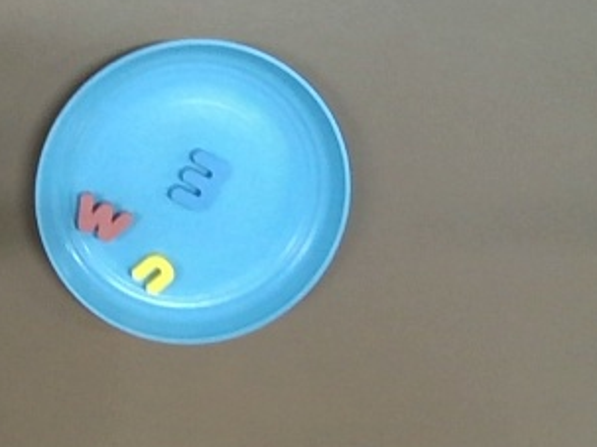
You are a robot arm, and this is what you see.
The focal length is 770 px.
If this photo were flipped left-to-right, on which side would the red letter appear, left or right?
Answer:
right
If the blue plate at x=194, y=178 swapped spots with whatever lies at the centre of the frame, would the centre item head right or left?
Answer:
left
